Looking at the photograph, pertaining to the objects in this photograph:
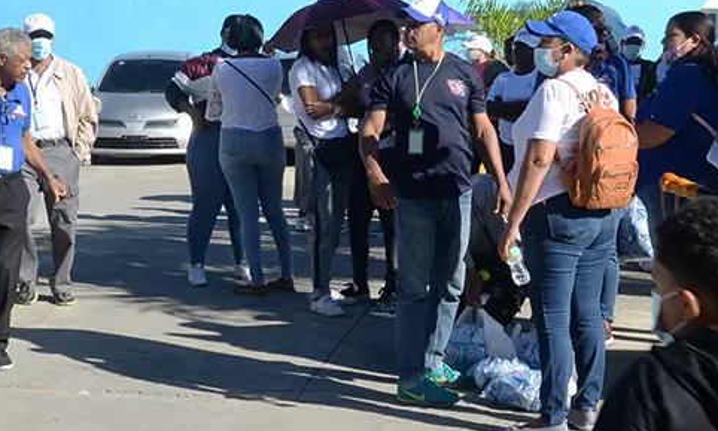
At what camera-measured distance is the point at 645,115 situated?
775 centimetres

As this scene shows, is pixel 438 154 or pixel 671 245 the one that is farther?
pixel 438 154

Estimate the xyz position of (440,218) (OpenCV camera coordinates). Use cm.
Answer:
(38, 1, 714)

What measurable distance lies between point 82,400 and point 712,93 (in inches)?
134

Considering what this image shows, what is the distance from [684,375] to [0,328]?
570 cm

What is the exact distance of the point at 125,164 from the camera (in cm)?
1976

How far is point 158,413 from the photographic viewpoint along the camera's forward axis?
7.06 meters

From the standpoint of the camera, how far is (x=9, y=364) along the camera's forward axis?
792 cm

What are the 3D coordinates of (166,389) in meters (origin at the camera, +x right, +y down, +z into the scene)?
(-0.96, 0.87, 7.53)

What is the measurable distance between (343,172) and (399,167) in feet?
7.94

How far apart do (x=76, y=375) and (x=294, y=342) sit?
1351 mm

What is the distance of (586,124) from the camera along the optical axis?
6.28m

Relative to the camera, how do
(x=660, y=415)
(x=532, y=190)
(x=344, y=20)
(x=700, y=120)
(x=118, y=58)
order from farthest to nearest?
(x=118, y=58) → (x=344, y=20) → (x=700, y=120) → (x=532, y=190) → (x=660, y=415)

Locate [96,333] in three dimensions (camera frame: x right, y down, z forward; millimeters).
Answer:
(-1535, 688, 8805)

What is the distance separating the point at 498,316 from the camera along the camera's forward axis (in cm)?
792

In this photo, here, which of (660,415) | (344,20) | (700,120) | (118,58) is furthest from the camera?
(118,58)

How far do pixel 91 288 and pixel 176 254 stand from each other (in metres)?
1.57

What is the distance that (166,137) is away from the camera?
19389 mm

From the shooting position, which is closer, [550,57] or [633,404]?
[633,404]

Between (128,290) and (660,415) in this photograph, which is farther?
(128,290)

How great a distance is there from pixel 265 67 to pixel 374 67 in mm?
792

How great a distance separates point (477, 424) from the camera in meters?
6.93

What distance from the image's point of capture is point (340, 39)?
9.56 metres
